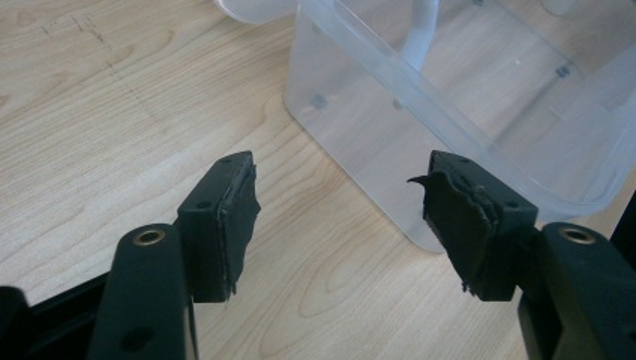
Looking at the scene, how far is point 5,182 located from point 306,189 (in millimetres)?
175

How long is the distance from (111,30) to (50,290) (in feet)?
0.612

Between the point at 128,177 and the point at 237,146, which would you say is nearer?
the point at 128,177

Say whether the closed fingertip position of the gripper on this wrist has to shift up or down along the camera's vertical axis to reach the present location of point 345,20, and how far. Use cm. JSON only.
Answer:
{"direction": "up", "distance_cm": 7.7}

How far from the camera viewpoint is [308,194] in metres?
0.222

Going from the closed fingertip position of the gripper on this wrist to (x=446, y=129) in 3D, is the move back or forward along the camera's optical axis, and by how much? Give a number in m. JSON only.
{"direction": "forward", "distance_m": 0.030}

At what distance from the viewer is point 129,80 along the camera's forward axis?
229 mm

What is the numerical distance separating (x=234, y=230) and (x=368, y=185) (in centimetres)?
15.3

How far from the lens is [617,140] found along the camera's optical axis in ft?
0.561

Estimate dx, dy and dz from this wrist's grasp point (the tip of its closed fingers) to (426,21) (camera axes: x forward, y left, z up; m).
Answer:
(0.027, -0.037, 0.070)

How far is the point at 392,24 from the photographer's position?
31.8 centimetres

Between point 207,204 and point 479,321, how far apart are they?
205 mm

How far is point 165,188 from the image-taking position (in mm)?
203

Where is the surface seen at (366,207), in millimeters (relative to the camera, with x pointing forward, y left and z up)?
(228, -34, -19)

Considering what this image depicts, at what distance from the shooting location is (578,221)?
265mm

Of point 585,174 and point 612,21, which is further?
point 612,21

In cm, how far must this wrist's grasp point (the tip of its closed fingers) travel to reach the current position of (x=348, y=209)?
11.4

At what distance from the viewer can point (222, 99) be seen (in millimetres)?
238

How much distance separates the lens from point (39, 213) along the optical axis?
0.181 metres

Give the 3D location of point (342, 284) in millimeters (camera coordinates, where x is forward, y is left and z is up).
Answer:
(202, -15, -64)

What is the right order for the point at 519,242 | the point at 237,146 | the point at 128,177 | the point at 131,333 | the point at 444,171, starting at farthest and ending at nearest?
the point at 237,146
the point at 128,177
the point at 444,171
the point at 519,242
the point at 131,333

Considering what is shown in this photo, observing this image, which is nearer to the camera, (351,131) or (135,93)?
(351,131)

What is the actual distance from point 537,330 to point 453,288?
163 mm

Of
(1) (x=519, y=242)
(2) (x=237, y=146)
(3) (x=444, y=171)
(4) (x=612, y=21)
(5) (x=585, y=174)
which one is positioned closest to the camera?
(1) (x=519, y=242)

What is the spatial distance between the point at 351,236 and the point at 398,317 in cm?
5.7

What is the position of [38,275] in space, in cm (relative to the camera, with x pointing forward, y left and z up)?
(17.0, 14.7, -5.0)

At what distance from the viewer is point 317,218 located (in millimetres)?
216
